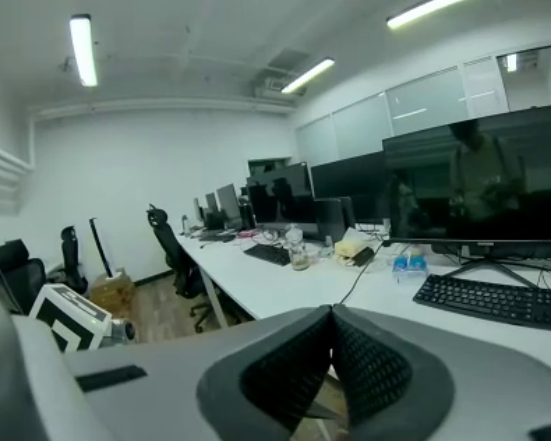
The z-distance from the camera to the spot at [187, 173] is 3.66 m.
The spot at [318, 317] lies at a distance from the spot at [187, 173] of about 3.97 m.
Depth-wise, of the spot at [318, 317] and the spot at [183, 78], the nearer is the spot at [318, 317].
